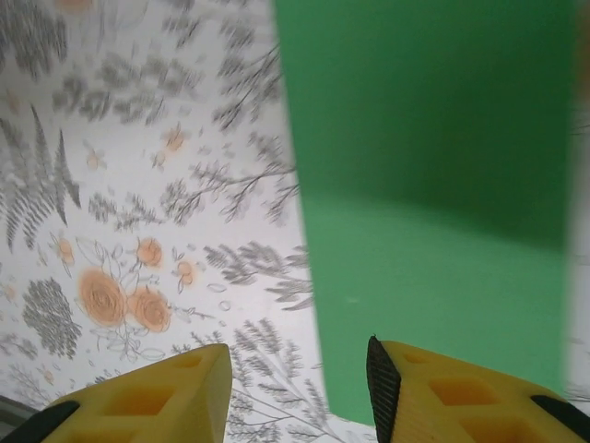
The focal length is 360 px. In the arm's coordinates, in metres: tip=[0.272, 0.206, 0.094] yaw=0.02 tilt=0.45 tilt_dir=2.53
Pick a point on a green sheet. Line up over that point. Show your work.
Green sheet: pixel (429, 105)
Going straight down, the gripper lands at: (364, 266)
Error right in the image ≈ 0.025 m
Error up in the image ≈ 0.072 m
Image right, in the arm's axes = (cos(yaw), sin(yaw)) = (cos(0.02), sin(0.02)) = (1.000, 0.020)
Image up, in the arm's axes = (-sin(yaw), cos(yaw)) = (-0.020, 1.000)
Move = error right × image right + error up × image up = 0.025 × (1.000, 0.020) + 0.072 × (-0.020, 1.000) = (0.024, 0.072) m
New position = tip + move = (0.272, 0.206) + (0.024, 0.072) = (0.296, 0.278) m
Length of the move = √(0.024² + 0.072²) = 0.076 m
Lined up already (within 0.02 m)? 0.076 ≥ 0.02, so no
